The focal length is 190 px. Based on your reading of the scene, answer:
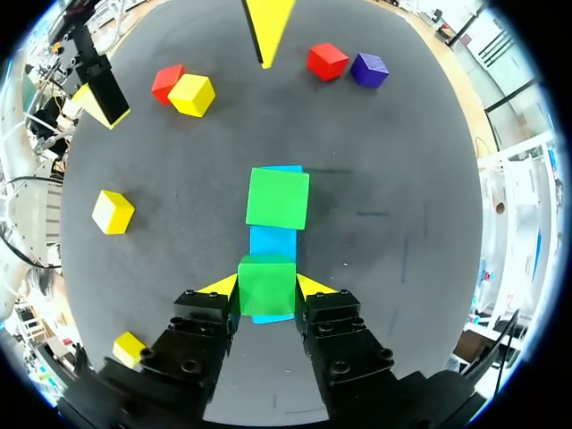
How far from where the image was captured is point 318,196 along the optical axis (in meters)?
0.16

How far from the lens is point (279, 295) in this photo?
9.2cm

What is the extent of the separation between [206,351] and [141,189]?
0.542 feet

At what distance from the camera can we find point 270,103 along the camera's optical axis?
163 millimetres

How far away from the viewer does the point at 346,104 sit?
16.5 centimetres

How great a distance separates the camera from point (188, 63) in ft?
0.55

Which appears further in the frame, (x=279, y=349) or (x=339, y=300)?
(x=279, y=349)

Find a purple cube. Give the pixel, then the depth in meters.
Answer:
[368,68], 0.139 meters

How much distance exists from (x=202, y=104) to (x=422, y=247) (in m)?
0.27

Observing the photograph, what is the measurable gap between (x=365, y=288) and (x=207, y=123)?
215 mm

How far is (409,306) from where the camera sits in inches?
5.91

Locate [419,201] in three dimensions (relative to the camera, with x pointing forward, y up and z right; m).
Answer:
(0.159, 0.007, 0.157)

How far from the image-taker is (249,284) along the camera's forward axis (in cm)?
9.2

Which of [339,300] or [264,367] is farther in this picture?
[264,367]

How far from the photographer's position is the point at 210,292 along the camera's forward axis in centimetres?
7.2

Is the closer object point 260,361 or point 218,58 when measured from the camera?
point 260,361

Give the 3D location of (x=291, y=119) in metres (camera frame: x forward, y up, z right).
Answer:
(0.162, 0.082, 0.017)

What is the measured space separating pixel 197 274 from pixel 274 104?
0.567 ft
